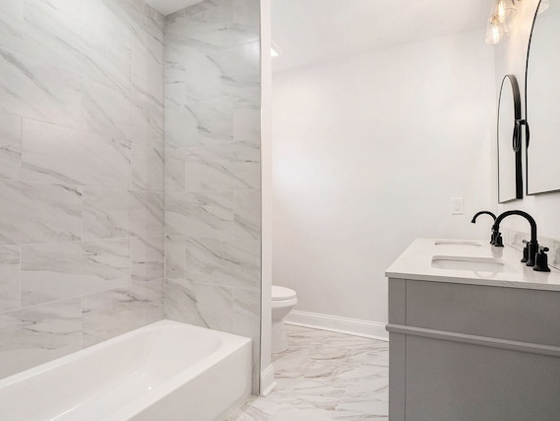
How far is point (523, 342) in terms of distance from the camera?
1.03 m

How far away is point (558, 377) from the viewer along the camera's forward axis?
99 centimetres

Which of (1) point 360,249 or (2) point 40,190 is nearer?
(2) point 40,190

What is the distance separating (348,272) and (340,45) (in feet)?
6.44

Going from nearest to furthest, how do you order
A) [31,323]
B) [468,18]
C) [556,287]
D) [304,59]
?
[556,287]
[31,323]
[468,18]
[304,59]

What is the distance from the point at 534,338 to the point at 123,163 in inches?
82.0

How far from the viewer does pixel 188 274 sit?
2.14 metres

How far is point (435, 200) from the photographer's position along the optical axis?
8.57ft

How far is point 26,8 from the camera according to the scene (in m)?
1.51

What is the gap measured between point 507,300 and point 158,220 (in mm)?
1929

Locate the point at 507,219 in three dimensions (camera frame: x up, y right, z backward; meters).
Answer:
(-0.06, 1.59, -2.26)

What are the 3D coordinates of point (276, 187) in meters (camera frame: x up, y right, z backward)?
(0.23, -0.04, -3.28)

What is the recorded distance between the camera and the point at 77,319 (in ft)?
5.56

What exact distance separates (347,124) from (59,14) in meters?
2.16

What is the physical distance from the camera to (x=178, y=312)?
2.18 metres

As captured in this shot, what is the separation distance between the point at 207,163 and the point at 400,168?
5.32ft

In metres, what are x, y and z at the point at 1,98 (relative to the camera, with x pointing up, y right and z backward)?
(0.49, -1.21, -1.42)

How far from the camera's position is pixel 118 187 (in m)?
1.91

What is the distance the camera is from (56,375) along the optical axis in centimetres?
154

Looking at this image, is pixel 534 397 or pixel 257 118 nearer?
pixel 534 397

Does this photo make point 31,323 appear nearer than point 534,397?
No

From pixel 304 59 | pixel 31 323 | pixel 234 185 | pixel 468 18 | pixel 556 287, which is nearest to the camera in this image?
pixel 556 287

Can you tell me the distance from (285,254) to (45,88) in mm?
2277
